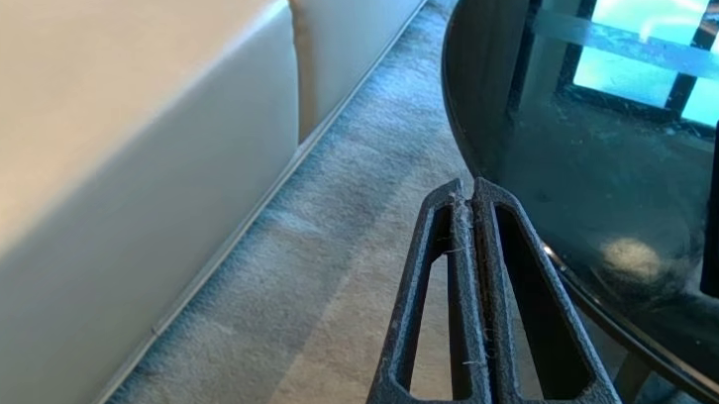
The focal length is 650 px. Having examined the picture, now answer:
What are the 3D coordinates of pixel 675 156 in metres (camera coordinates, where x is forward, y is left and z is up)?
(0.573, -0.290, 0.041)

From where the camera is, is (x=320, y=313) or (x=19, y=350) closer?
(x=19, y=350)

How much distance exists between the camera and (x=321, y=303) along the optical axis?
1008 mm

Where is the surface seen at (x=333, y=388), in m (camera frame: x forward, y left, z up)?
(0.894, 0.037, -0.262)

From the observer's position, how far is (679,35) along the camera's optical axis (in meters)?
0.73

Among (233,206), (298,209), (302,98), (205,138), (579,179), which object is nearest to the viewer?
(579,179)

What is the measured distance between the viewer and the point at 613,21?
75.1 centimetres

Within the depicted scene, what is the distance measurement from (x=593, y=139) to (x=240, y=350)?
59.4 cm

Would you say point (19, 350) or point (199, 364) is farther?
point (199, 364)

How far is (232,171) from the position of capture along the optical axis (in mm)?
845

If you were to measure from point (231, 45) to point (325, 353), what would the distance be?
450mm

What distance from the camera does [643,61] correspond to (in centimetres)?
68.8

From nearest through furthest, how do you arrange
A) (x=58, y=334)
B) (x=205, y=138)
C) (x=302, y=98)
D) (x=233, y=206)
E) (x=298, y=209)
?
(x=58, y=334) → (x=205, y=138) → (x=233, y=206) → (x=302, y=98) → (x=298, y=209)

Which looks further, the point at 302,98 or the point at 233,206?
the point at 302,98

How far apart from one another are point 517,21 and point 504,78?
0.12 meters

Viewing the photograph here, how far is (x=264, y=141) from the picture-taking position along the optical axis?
2.974 feet

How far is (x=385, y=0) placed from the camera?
1135 millimetres

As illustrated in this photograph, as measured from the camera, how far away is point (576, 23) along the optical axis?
74.7cm

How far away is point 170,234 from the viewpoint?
75.0 centimetres

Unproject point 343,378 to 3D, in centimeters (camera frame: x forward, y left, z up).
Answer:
(90.6, 2.3, -25.1)

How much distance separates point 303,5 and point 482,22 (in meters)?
0.26

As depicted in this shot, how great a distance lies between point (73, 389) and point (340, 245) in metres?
0.51

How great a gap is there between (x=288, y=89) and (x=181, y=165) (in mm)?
256
